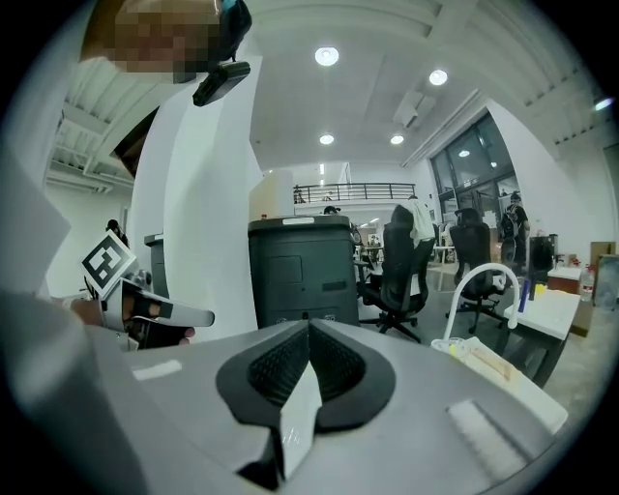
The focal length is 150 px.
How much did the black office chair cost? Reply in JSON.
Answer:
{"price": null, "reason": "can't tell from the photo"}
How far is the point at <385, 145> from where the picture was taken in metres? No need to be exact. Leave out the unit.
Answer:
4.9
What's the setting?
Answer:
A bright indoor office or workshop
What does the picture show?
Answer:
A fisheye view past a black gripper over a light work surface, with a dark boxy container, office chairs and people in a bright, white-walled room.
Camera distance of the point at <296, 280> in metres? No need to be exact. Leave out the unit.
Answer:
0.6
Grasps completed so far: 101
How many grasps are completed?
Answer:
101 grasps
